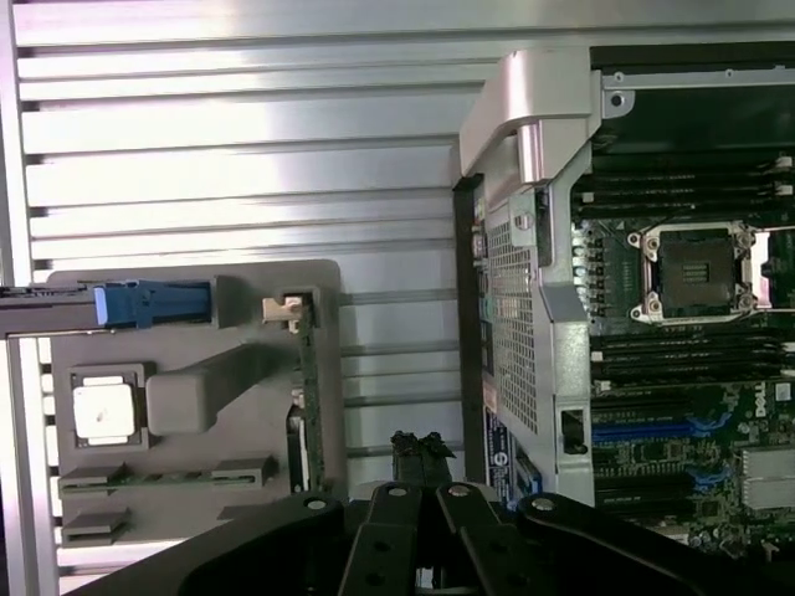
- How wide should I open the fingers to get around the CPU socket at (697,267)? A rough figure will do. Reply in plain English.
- Something like 8 centimetres.
